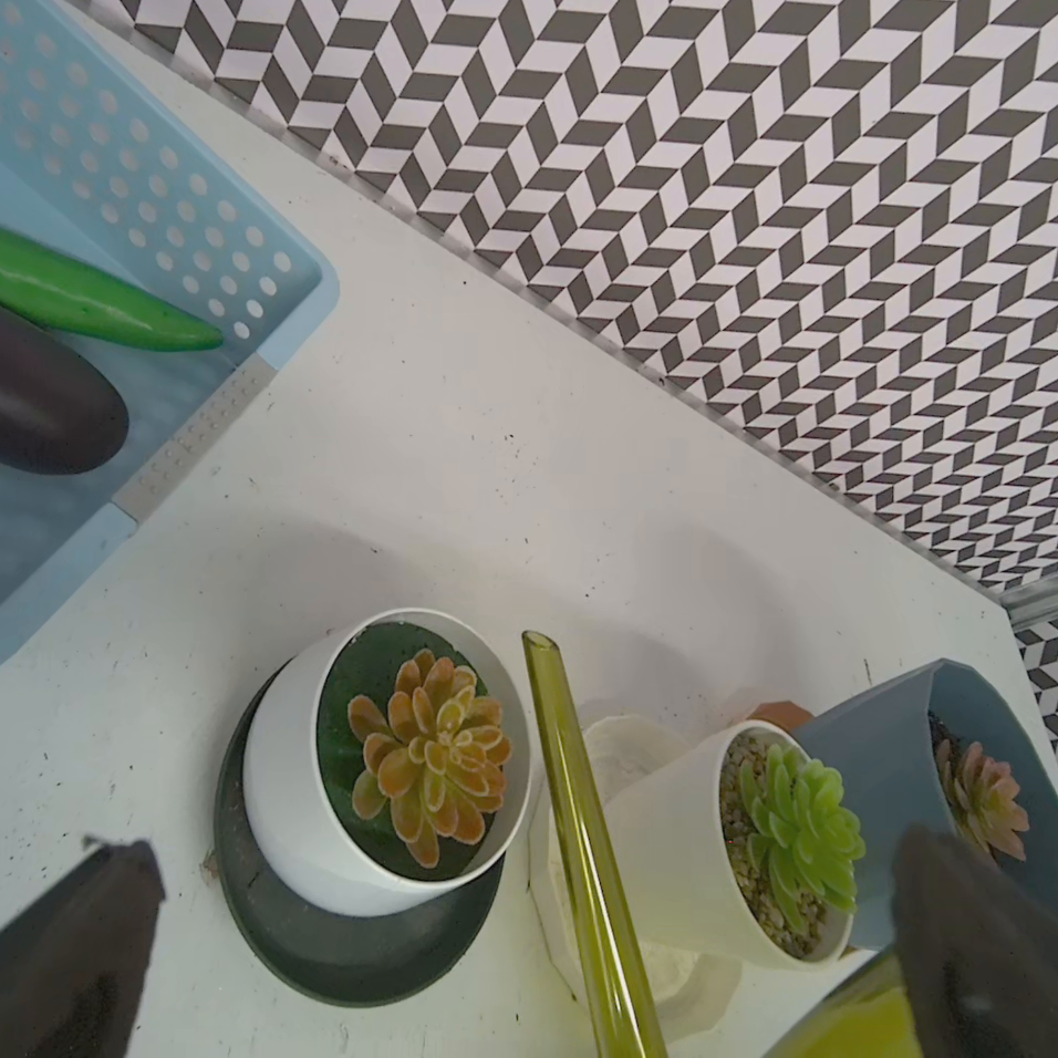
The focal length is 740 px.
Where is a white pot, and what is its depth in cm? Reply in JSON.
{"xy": [691, 912], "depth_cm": 32.0}
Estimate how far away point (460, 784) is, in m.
0.268
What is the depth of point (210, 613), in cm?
32.0
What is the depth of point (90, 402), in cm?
28.9
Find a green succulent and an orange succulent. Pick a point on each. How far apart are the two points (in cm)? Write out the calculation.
Green succulent: at (801, 848), depth ~ 31.9 cm
Orange succulent: at (433, 742), depth ~ 26.0 cm
Offset in the image plane ~ 16.8 cm
Depth offset = 31.9 - 26.0 = 5.9 cm
Distance = sqrt(offset in the image plane**2 + depth offset**2) = sqrt(16.8**2 + 5.9**2) = 17.8 cm
